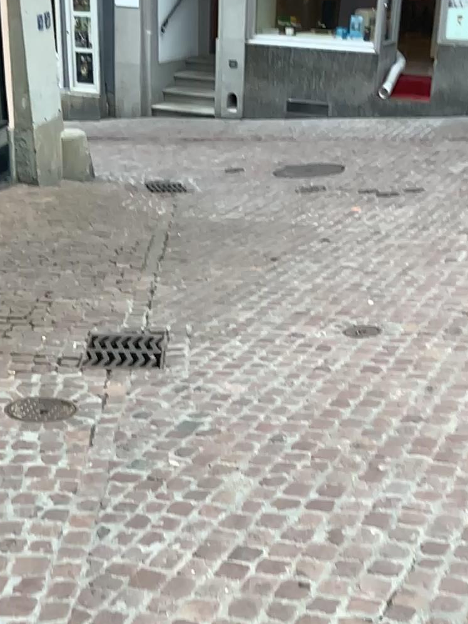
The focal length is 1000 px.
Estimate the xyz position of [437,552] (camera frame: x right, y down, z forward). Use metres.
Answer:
(0.59, 0.70, 2.86)

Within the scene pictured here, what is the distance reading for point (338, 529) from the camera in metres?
3.02

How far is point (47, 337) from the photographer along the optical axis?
4877 mm

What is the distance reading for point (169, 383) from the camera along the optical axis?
431 centimetres

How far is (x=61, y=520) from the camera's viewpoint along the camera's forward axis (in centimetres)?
311

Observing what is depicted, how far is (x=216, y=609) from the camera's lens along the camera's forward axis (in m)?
2.62

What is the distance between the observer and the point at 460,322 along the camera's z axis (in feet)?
16.3

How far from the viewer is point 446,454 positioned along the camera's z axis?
3.51 metres

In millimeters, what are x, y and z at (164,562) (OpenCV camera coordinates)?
(-202, 730, 2868)

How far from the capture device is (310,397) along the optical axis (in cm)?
411

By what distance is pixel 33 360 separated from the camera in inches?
180
